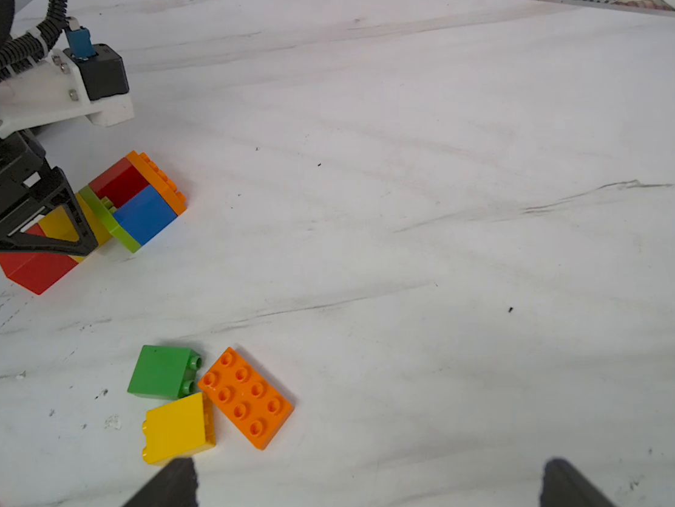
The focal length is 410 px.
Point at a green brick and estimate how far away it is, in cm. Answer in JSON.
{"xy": [161, 371], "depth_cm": 28.5}
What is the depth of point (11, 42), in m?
0.23
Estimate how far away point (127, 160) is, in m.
0.36
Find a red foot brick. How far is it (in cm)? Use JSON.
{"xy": [34, 273], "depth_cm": 33.4}
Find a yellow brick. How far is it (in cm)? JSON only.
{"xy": [179, 428], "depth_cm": 26.5}
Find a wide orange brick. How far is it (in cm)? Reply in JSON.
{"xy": [247, 397], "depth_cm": 27.5}
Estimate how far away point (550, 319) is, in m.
0.29
